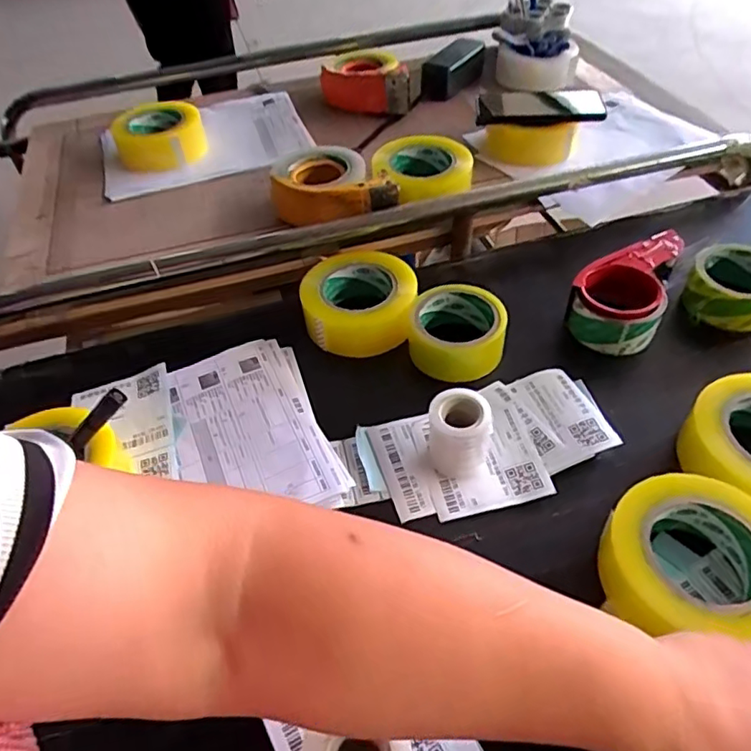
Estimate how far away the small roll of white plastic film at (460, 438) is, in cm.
49.3
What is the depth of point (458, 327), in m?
0.568
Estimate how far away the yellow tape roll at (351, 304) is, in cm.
63.6
